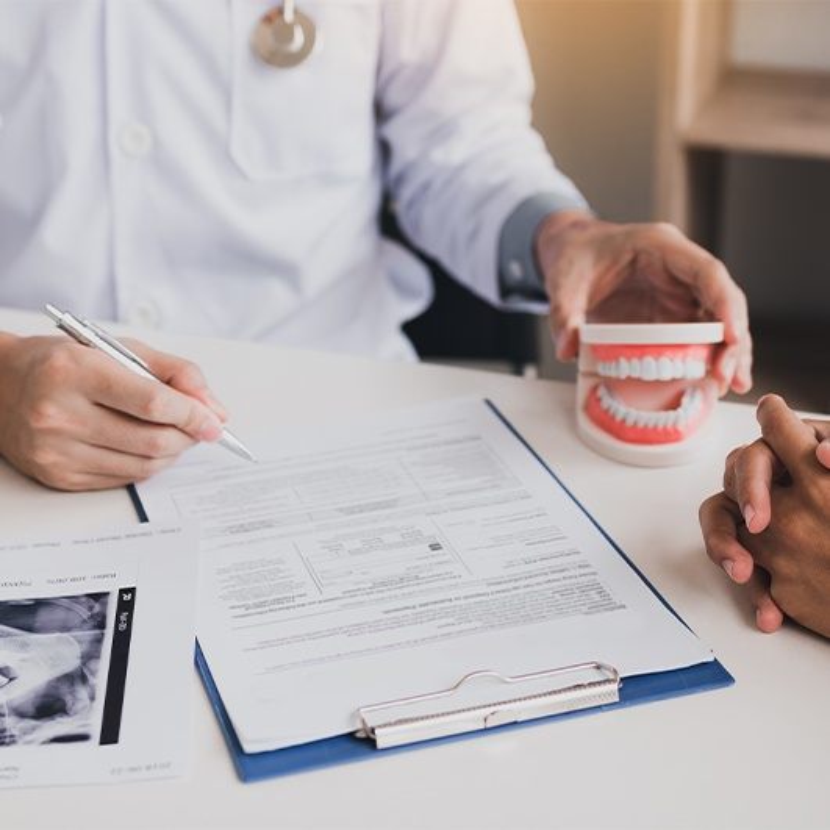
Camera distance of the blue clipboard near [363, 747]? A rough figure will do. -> Roughly 86 cm.
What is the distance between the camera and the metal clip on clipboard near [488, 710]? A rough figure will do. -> Roughly 87 cm.
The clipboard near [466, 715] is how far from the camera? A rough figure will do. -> Roughly 87 cm.
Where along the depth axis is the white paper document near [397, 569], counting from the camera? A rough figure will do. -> Roughly 97 cm.
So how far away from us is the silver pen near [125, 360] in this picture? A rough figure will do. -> Roughly 105 cm.
